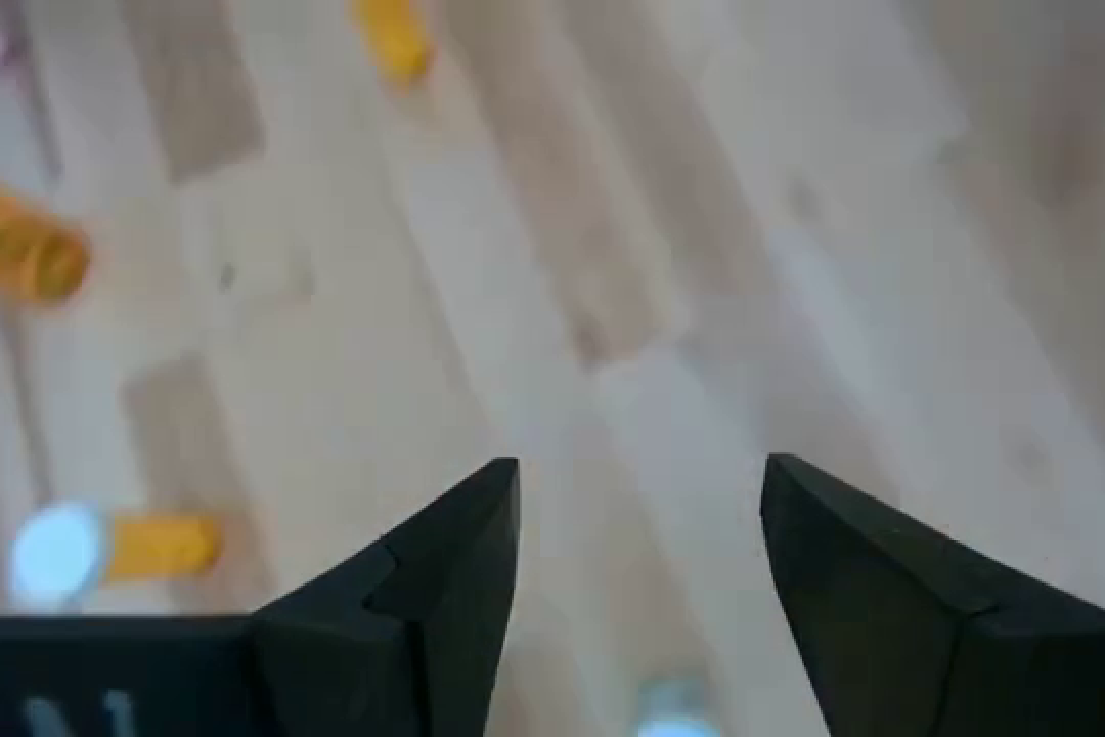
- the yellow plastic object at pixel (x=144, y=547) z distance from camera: 209 mm
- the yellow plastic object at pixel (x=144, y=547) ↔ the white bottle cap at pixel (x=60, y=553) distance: 24 mm
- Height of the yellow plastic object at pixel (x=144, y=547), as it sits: 53 mm
